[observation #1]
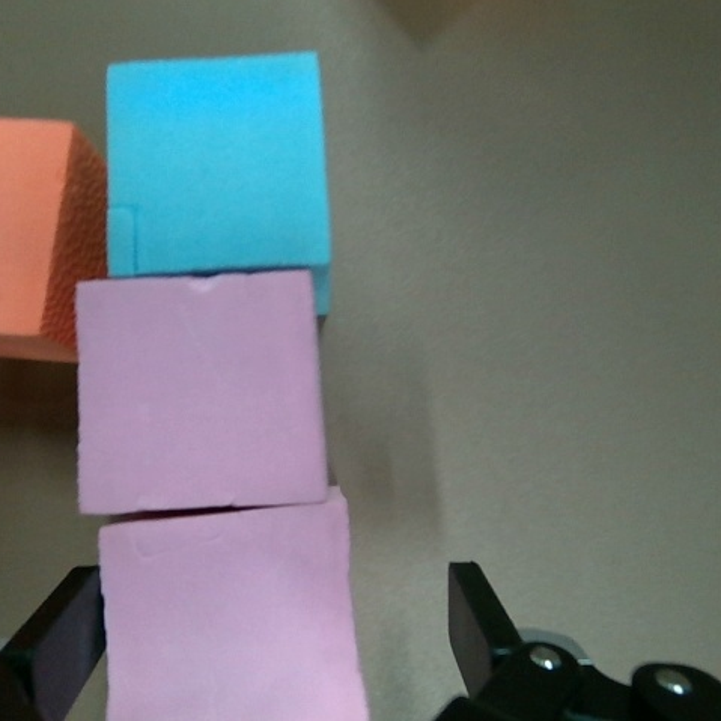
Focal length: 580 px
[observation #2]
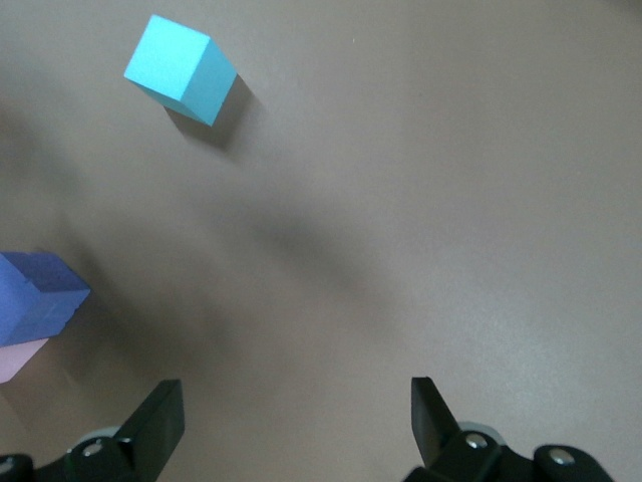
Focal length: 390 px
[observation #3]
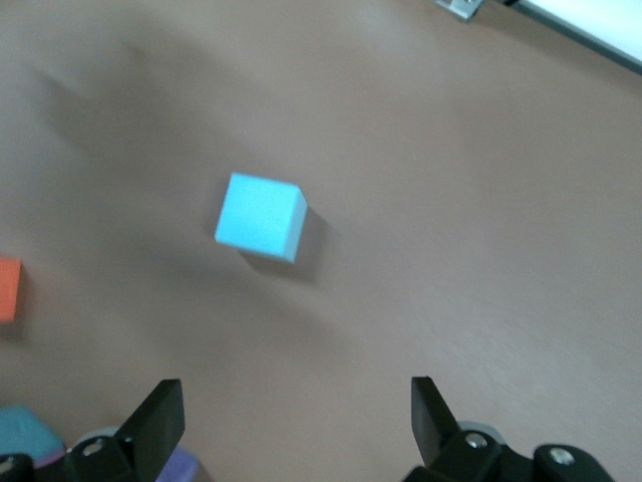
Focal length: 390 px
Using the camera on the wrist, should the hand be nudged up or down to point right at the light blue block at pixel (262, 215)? Up.
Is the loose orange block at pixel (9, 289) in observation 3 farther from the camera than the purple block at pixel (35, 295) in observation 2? Yes.
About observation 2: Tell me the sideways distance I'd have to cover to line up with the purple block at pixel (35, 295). 23.2 centimeters to the left.
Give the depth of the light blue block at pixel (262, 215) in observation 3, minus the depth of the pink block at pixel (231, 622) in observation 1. 18.6 centimeters.
